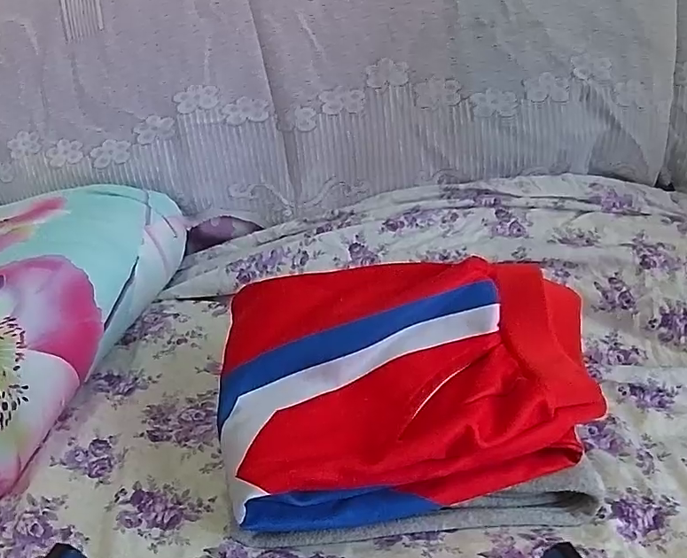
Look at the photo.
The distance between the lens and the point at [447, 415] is 0.288 metres.
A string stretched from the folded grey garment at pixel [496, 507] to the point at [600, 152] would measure 0.446 metres.
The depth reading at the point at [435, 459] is 0.279 metres.
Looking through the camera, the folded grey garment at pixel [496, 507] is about 0.307 metres away.
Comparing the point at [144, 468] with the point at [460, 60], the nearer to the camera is the point at [144, 468].
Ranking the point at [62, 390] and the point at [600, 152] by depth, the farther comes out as the point at [600, 152].
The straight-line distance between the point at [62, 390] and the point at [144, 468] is 0.092 metres.
